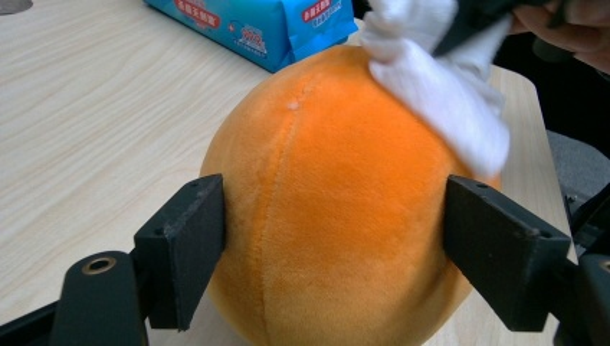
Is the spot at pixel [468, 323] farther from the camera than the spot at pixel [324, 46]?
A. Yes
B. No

B

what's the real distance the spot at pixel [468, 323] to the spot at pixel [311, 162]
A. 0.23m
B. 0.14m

B

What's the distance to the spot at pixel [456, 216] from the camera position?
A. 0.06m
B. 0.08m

B

